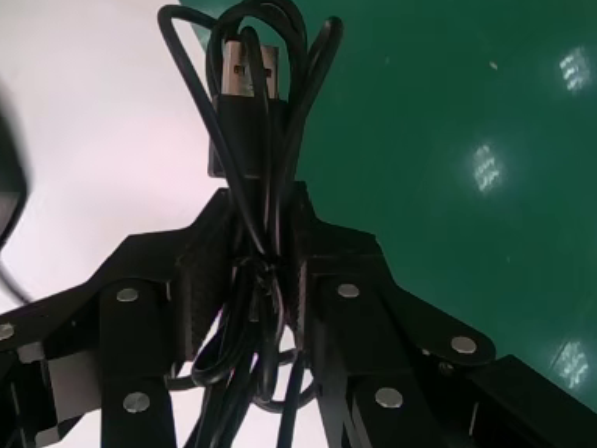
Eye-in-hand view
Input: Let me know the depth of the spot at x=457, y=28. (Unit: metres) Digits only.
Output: 0.616
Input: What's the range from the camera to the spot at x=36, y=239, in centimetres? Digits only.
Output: 35.3
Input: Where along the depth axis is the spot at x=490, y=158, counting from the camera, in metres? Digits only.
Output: 0.628
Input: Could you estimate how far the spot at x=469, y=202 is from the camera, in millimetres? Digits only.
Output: 620
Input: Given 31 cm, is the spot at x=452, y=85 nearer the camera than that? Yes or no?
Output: no
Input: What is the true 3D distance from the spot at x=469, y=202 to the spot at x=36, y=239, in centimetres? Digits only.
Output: 39.5
